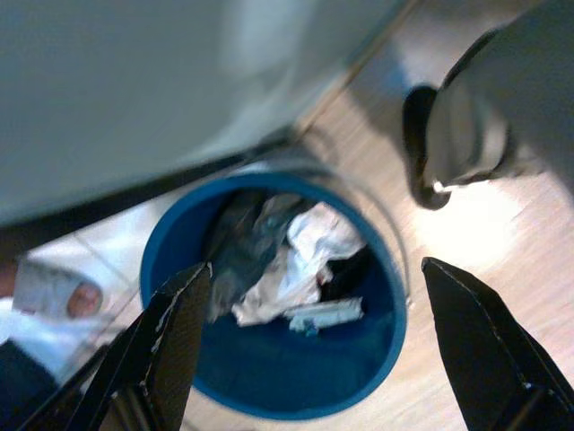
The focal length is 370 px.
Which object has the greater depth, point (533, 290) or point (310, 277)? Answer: Point (533, 290).
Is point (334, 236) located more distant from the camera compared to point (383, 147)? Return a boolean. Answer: False
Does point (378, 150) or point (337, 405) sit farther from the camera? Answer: Point (378, 150).
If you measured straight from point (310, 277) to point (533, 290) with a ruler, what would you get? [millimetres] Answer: 391 mm.
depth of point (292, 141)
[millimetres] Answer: 608 mm.
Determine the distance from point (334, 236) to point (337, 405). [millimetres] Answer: 205 mm.
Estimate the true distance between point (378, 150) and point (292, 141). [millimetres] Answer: 143 mm.
